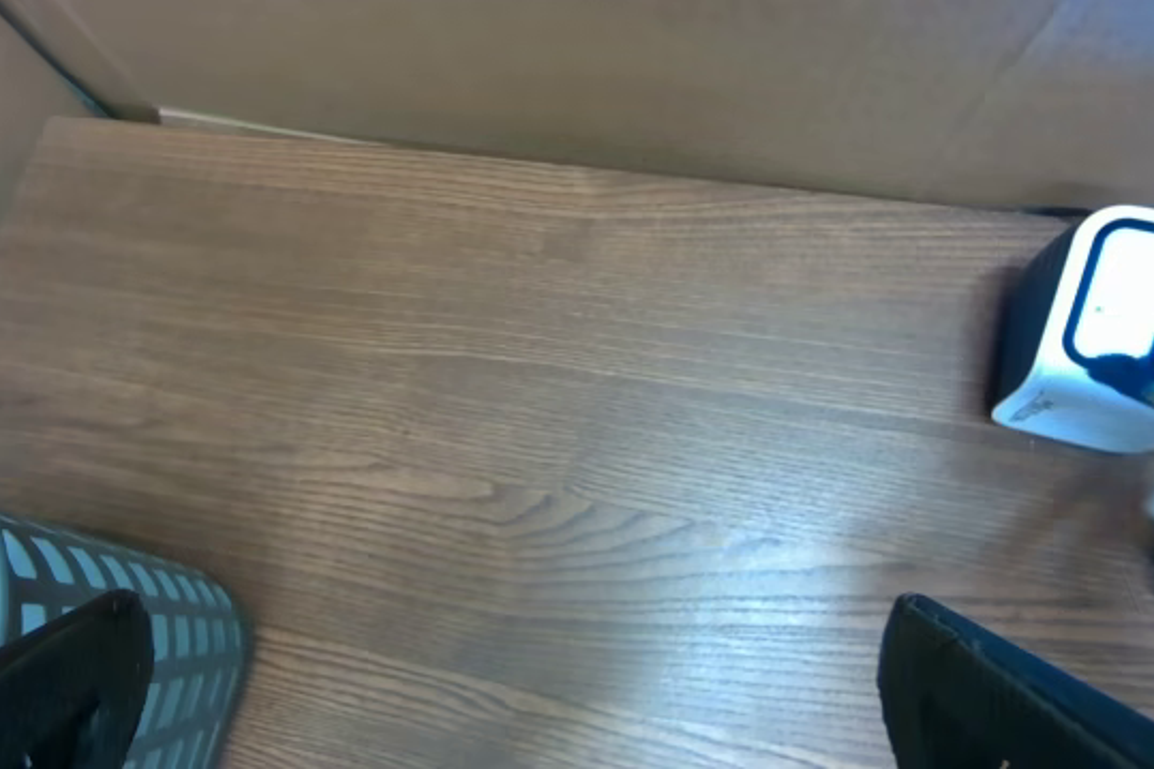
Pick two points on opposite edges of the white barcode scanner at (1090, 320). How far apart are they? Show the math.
True size ≈ 14.0 cm
Endpoints: (1090, 217), (1090, 446)
Apparent size = 446 − 217 = 229 px
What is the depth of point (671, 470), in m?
0.467
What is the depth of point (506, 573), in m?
0.459
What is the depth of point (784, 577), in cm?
43.7
